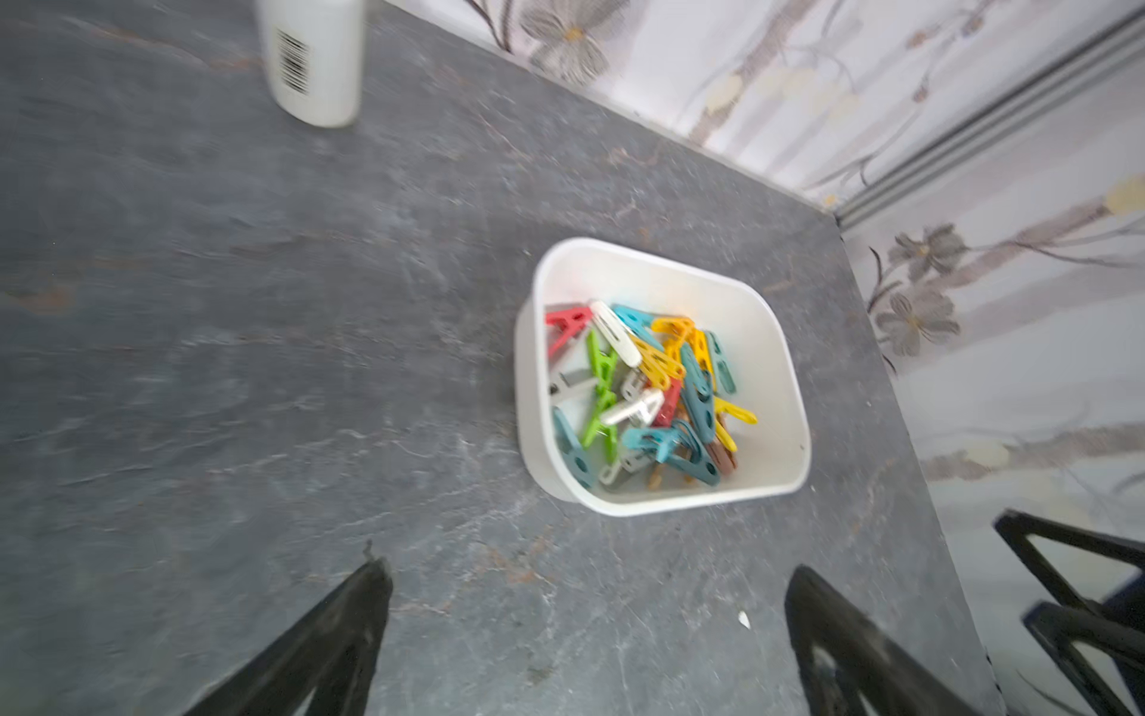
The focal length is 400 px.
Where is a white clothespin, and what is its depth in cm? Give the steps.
Position in the image: (614, 332)
Edge pixels: (591, 302), (639, 364)
Span in the image = √((639 - 591)² + (364 - 302)²) = 78 px
Real span ≈ 5.9 cm
Depth = focal length × real span / span in the image = 400 × 5.9 / 78 = 30.3 cm
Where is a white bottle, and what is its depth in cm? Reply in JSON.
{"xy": [312, 33], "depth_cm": 21.3}
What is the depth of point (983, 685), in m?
0.472
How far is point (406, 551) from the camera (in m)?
0.213
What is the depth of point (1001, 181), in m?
0.575
